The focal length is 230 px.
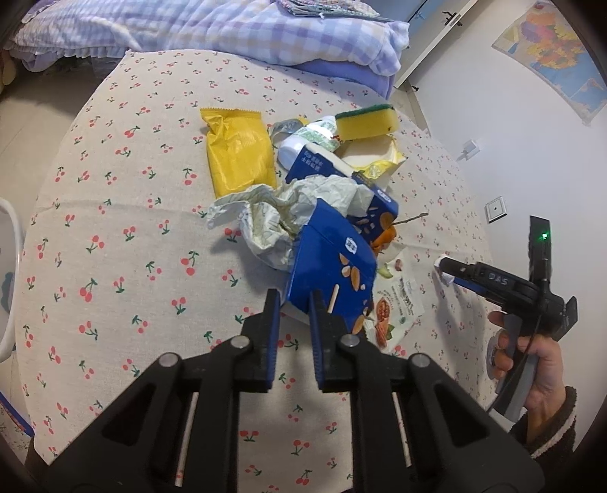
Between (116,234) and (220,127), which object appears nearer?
(116,234)

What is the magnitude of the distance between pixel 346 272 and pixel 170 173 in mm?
163

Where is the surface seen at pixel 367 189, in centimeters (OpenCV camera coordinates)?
(5.3, -3.6, 16.1)

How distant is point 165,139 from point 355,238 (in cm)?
19.5

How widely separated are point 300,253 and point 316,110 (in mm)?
251

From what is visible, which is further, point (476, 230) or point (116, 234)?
point (476, 230)

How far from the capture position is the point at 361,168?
0.20m

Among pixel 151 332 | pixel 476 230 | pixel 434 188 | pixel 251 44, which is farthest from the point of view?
pixel 476 230

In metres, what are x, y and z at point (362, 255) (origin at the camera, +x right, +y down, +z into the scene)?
(0.048, 0.012, 0.159)

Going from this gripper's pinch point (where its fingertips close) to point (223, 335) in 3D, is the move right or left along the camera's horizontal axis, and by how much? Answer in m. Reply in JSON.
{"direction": "left", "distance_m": 0.049}

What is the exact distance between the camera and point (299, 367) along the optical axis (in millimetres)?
157

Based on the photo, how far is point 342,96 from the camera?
13.44 inches

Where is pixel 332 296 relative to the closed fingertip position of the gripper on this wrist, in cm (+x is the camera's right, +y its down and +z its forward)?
(2.3, 0.0, 0.7)

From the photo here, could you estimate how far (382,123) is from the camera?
0.19m

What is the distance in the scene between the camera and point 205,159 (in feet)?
0.64

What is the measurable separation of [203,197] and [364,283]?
14.2 centimetres

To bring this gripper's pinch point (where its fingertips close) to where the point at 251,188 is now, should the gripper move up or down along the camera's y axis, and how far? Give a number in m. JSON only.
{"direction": "up", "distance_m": 0.068}

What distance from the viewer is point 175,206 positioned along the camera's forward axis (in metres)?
0.17

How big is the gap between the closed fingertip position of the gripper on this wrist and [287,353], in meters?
0.06

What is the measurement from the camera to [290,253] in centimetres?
14.9

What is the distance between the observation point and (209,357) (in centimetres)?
6.9

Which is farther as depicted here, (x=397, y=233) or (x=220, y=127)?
(x=397, y=233)

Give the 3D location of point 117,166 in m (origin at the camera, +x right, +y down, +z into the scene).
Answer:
(-0.159, -0.065, 0.159)

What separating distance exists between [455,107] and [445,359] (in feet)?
4.92

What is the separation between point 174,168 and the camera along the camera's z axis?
0.591 ft

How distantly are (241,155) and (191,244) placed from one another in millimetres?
89

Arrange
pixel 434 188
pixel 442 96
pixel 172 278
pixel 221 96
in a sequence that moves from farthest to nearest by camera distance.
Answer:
pixel 442 96
pixel 434 188
pixel 221 96
pixel 172 278
